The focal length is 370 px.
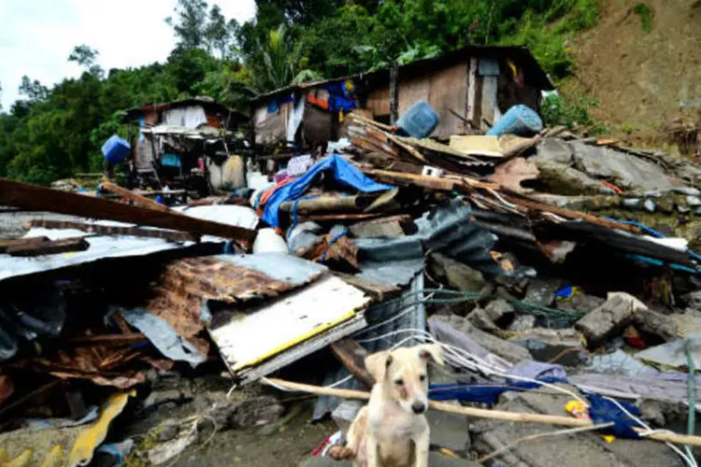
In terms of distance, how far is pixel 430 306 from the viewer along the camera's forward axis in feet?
14.7

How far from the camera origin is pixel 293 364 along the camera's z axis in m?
3.62

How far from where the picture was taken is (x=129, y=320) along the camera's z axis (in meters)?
4.05

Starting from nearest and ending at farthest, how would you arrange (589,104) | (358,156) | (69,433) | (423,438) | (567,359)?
(423,438) < (69,433) < (567,359) < (358,156) < (589,104)

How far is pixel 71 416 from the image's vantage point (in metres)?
3.12

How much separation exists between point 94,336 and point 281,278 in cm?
197

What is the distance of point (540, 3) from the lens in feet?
67.6

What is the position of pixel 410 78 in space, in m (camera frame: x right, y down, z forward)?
(2.23, -5.73, 13.88)

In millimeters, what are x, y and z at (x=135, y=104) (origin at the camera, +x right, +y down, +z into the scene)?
(-18006, -10819, 31312)

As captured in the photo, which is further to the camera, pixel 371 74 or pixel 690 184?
pixel 371 74

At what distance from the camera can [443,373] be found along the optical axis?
9.55 feet

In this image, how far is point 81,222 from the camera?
5316 millimetres

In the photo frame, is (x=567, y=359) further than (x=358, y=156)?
No

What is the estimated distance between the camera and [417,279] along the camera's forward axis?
4449 mm

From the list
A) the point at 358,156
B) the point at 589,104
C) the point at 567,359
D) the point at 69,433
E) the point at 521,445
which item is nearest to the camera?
the point at 521,445

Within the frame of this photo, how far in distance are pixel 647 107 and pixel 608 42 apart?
4263mm

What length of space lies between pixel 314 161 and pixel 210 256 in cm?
659

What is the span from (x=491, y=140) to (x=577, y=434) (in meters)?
6.75

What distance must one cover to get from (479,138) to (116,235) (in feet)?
23.1

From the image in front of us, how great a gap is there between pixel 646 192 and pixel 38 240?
9232 mm

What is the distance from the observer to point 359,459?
6.21ft

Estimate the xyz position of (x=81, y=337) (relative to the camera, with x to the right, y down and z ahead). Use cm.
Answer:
(-264, 103, 369)

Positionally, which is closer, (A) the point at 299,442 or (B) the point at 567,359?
(A) the point at 299,442
